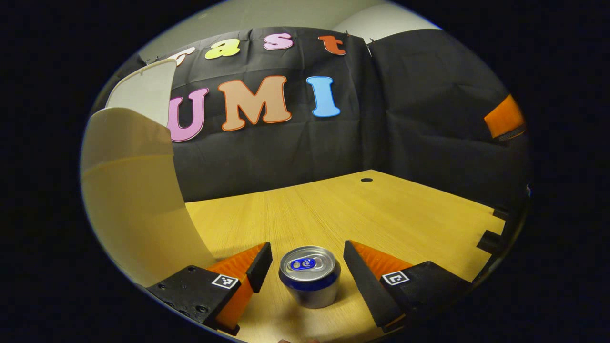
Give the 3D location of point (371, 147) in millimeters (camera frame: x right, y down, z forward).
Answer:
(362, -158, 754)

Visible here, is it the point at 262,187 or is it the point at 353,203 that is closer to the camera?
the point at 353,203

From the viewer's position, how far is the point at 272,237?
319 mm

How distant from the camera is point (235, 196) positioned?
657mm

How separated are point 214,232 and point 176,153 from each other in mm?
578

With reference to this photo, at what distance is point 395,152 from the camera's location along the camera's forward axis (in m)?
0.73

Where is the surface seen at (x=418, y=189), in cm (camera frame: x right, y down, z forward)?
(41.4, 6.8, 43.3)

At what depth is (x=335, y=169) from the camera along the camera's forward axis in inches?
31.28

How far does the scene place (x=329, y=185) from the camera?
0.64 m

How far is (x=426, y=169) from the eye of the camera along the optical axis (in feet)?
2.06

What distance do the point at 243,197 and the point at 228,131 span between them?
0.36 m

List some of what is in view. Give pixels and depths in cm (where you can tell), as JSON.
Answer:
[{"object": "table", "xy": [381, 214], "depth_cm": 34.3}, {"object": "pop can", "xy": [310, 275]}]

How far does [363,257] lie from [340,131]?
0.72 meters

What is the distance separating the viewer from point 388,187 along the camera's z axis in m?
0.50

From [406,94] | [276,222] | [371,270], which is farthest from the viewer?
[406,94]

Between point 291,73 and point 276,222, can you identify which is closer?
point 276,222

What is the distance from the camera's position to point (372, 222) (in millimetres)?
317

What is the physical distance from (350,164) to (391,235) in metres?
0.56
